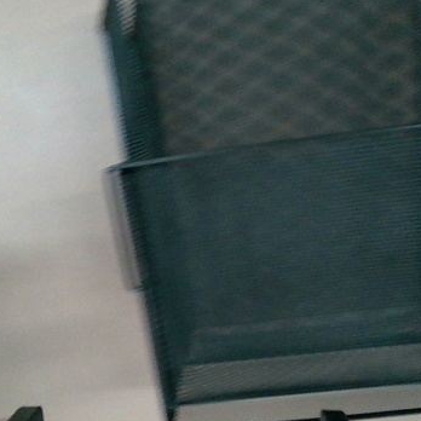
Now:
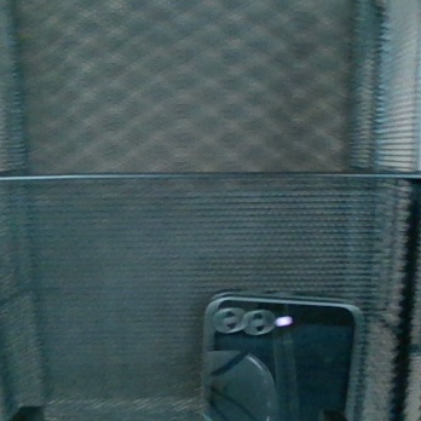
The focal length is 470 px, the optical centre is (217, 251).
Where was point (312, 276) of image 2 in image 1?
[398, 208]
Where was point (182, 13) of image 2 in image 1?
[279, 8]
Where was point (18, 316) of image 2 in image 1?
[174, 261]
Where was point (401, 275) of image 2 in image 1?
out of view
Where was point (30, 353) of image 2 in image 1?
[182, 291]
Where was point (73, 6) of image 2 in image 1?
[193, 14]
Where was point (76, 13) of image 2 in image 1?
[196, 19]
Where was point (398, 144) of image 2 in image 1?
out of view
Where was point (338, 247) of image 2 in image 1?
[418, 183]
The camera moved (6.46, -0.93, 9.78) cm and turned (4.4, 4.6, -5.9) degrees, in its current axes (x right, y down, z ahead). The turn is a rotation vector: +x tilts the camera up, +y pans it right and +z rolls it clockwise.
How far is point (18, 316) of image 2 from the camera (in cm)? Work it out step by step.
Same point in image 1: (174, 261)
Lens distortion: small
Corrected for the turn = (174, 261) rotated by (-4.4, -4.6, 5.9) degrees = (133, 291)
Shift in x = 133 - 18 = 115 px
Pixels from centre = 133 - 217 = -84 px
Depth = (focal length × move right - pixels from centre × move ahead) / shift = (470 × 6.46 - (-84) × 9.78) / 115 = (3036.2 - (-821.52)) / 115 = 3857.72 / 115 = 33.5 cm
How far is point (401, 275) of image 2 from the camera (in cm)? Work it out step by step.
Same point in image 1: out of view, so can't triangulate
Depth ≈ 23.7 cm
